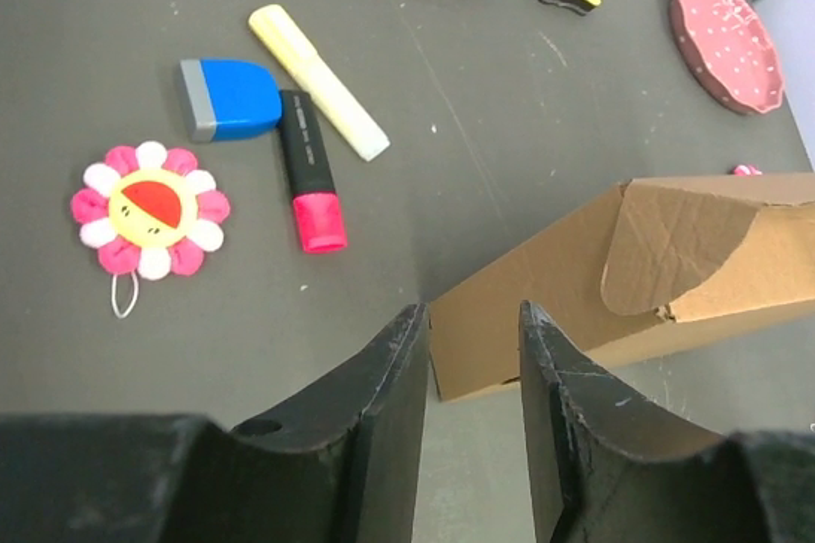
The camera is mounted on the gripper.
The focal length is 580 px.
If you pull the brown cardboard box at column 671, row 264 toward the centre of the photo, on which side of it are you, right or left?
left

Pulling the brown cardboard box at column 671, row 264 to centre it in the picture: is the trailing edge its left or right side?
right

